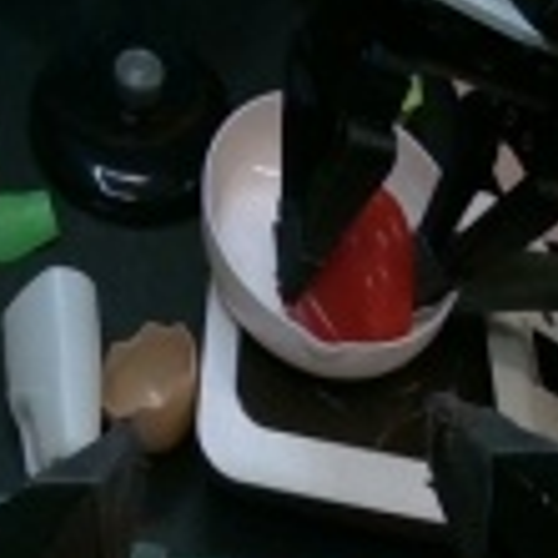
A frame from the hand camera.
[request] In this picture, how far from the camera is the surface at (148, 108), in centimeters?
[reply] 40.4
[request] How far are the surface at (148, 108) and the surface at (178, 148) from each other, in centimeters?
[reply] 2.3
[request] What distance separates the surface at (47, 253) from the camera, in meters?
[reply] 0.364
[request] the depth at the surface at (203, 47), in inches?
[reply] 18.5
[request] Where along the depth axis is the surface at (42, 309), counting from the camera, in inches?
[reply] 11.7
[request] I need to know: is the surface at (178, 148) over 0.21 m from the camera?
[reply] yes
